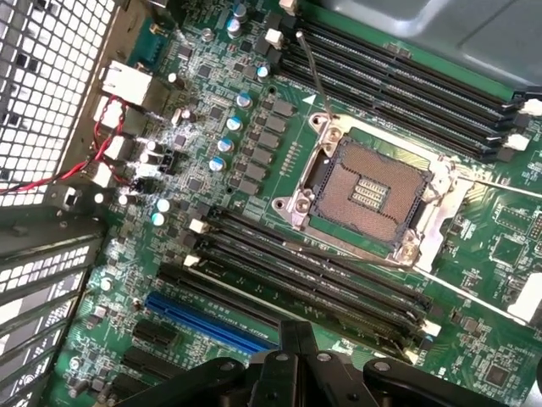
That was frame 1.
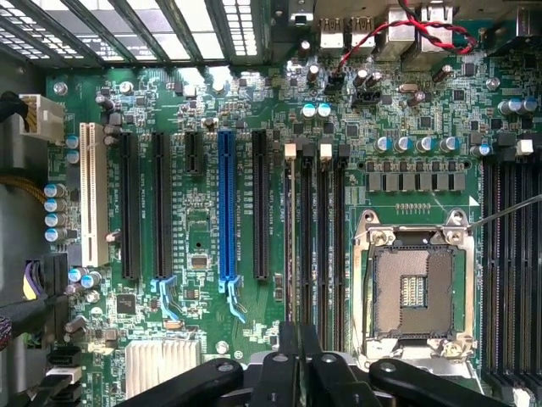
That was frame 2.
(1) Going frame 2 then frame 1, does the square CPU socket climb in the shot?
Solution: Yes.
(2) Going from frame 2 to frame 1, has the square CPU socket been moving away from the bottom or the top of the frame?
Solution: The bottom.
